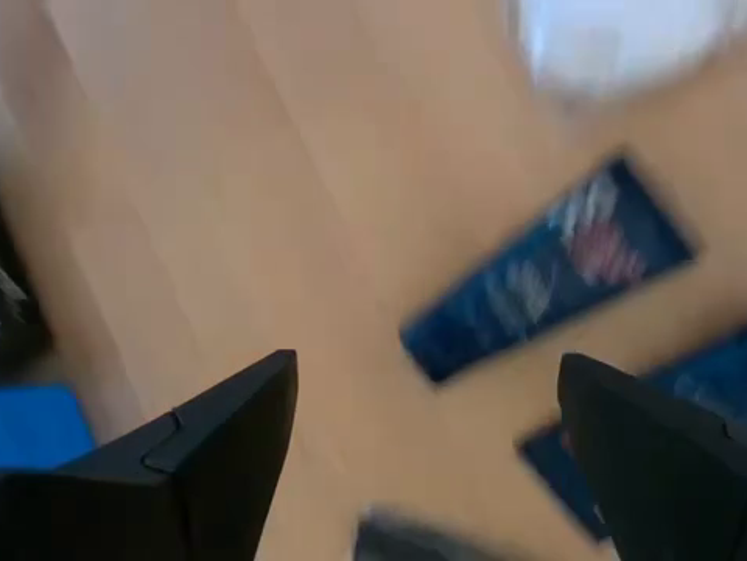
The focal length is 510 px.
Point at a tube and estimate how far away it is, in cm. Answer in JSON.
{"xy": [548, 287], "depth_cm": 17.5}
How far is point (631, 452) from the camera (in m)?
0.080
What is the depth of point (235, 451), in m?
0.074
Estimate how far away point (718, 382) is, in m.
0.157
